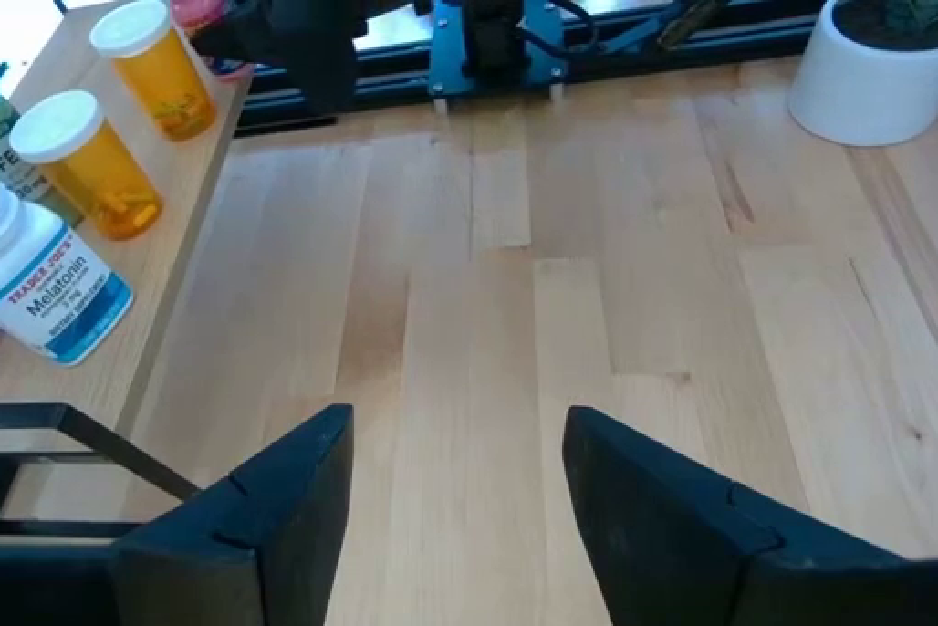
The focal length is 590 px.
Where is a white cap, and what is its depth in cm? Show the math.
Pixel: (61, 125)
Edge pixels: (19, 156), (93, 97)
Size in pixels = √((93 − 19)² + (156 − 97)²) = 95 px
Real size ≈ 4.4 cm
Distance from the camera = focal length × real size / size in pixels = 590 × 4.4 / 95 = 27.3 cm
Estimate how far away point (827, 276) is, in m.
0.387
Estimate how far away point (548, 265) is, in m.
0.434
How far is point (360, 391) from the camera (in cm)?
40.8
